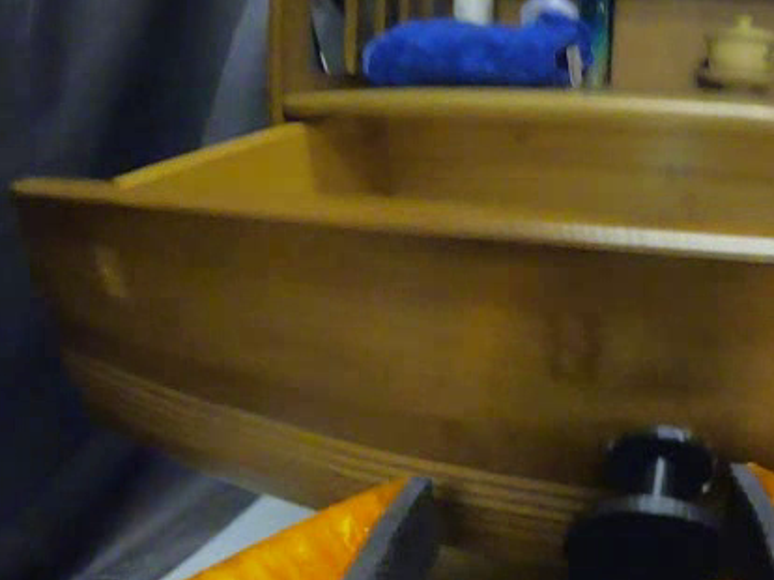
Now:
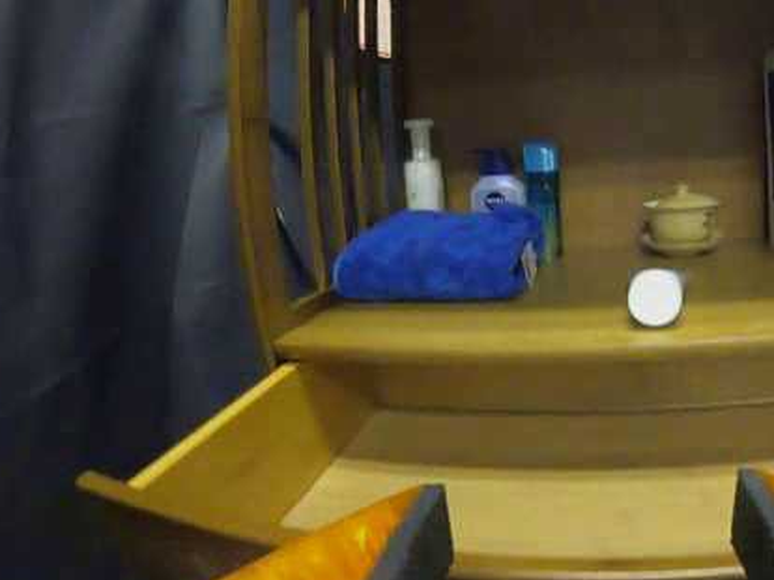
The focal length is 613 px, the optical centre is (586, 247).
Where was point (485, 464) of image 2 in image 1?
[493, 206]
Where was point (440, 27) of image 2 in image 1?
out of view
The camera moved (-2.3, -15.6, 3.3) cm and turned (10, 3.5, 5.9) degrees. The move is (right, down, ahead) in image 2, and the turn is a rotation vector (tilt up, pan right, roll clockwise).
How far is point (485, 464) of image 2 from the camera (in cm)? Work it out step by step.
Same point in image 1: (493, 206)
Lens distortion: too large to triangulate
Estimated depth ~ 46.6 cm
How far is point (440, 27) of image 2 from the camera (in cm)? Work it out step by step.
Same point in image 1: out of view, so can't triangulate
Estimated depth ~ 70.5 cm
